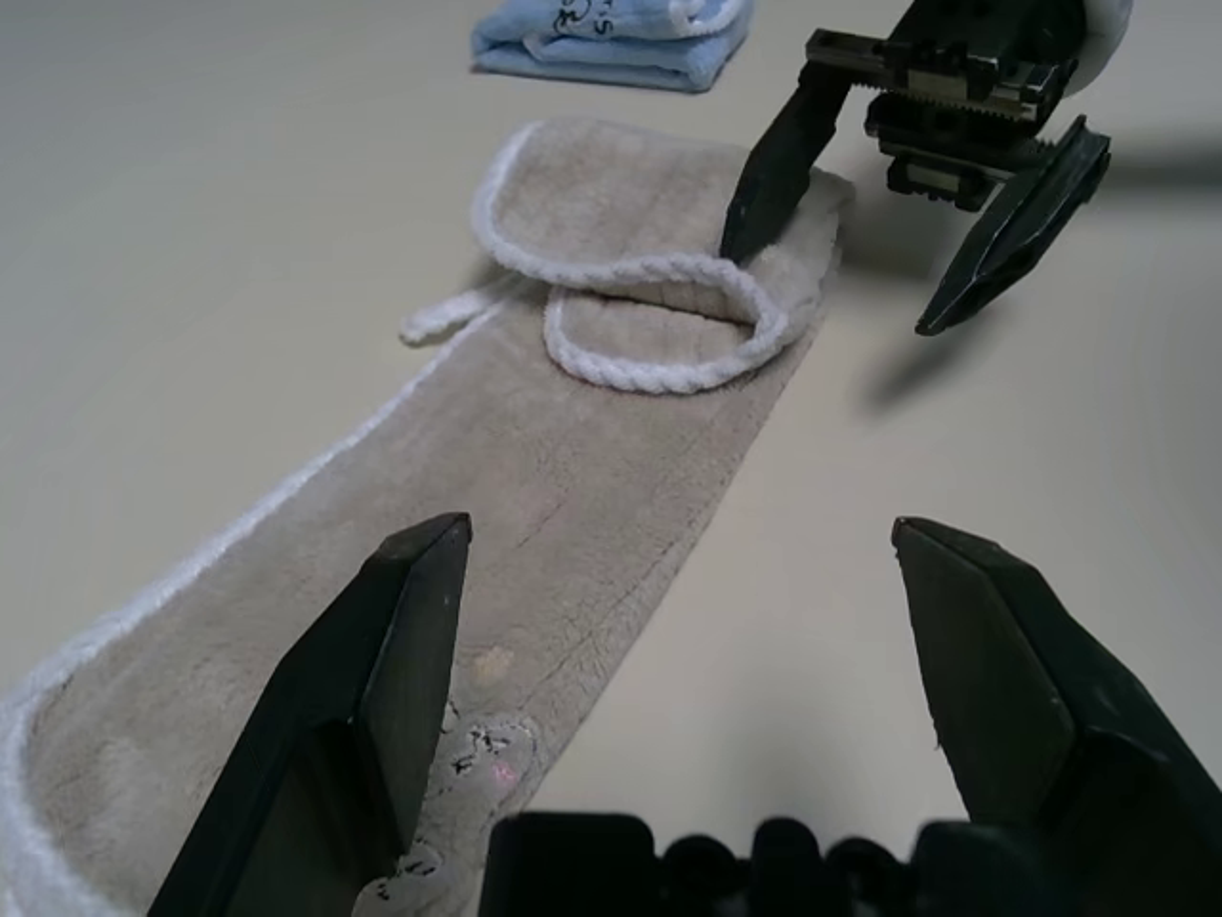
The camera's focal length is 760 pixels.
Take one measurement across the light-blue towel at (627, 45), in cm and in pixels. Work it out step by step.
Real size ≈ 17.4 cm
Opposite edges: (474, 45), (737, 45)
Size in pixels = 737 - 474 = 263 px
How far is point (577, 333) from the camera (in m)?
0.289
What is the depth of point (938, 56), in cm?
25.0
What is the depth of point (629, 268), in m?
0.280
